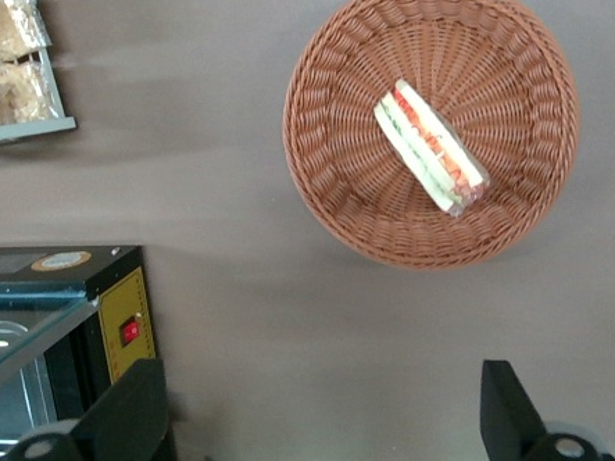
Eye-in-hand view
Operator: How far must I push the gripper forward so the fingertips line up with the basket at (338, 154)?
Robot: 0.440 meters ahead.
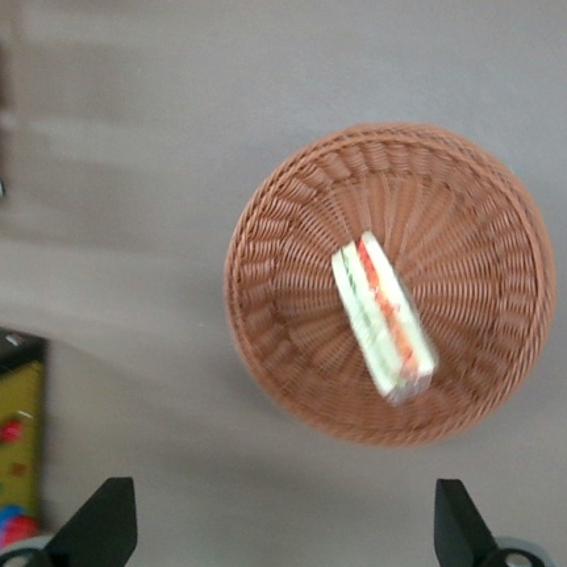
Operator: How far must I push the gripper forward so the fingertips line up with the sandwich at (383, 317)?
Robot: 0.260 meters ahead.
